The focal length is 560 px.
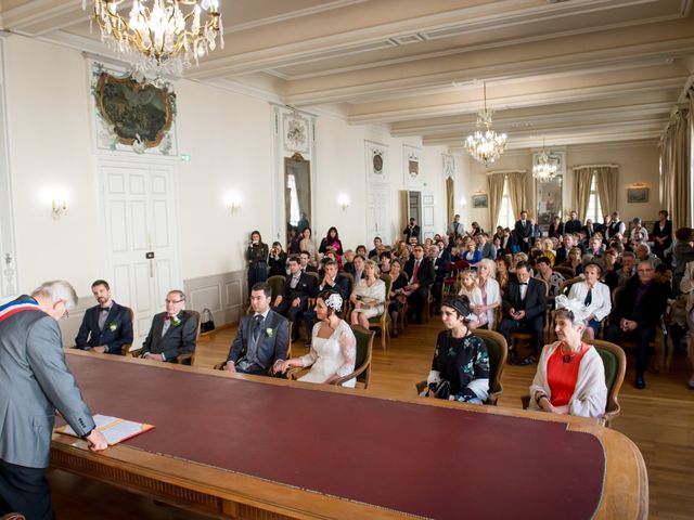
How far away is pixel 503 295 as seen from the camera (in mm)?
6977

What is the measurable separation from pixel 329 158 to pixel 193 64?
4.54m

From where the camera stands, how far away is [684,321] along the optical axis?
6289mm

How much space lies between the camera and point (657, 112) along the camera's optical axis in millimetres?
13867

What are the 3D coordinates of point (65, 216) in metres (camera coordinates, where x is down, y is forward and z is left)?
(-0.53, 6.80, 3.40)

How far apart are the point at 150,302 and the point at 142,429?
5.63 metres

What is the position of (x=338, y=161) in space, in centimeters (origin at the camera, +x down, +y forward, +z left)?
(-220, 1259, 18)

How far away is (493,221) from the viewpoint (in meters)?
23.0

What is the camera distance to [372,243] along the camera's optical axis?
14266 millimetres

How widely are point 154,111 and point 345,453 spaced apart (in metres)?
6.82

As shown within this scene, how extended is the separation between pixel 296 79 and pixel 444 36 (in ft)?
13.2

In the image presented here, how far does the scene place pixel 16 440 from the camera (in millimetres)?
2498

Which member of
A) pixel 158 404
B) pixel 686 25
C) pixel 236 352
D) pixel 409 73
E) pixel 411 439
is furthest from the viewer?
pixel 409 73

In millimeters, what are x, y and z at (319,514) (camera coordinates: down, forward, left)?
(873, 1929, 95)

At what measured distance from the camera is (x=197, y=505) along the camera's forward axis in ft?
7.41

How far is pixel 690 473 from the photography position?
3.75 meters

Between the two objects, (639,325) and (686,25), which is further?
(686,25)

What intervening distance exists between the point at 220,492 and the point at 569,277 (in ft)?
23.9

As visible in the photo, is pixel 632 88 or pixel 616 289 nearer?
pixel 616 289

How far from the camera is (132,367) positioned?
387 centimetres

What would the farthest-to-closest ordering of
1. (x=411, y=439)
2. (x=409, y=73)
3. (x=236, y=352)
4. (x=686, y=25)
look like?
(x=409, y=73) > (x=686, y=25) > (x=236, y=352) > (x=411, y=439)

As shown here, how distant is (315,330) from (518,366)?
3135mm

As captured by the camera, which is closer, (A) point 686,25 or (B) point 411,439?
(B) point 411,439
